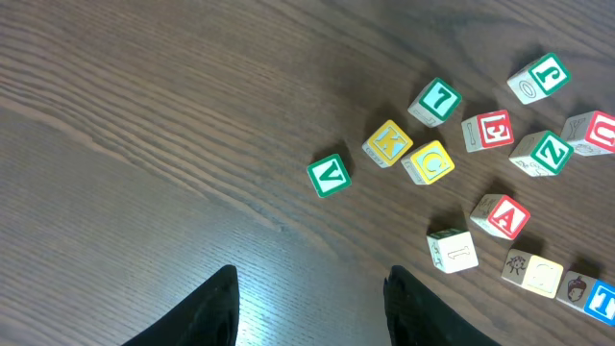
Input: Which way, left or right in the camera's view, would the green-faced cube @ <541, 155> move if kicked on the side turned away from the yellow-faced cube @ <387, 144>?
1: left
2: right
Output: 1: left
Input: In a per-half count of items, which half's total, left or right, does the green-faced cube @ <541, 155> add to?
1: left
2: right
Output: 2: right
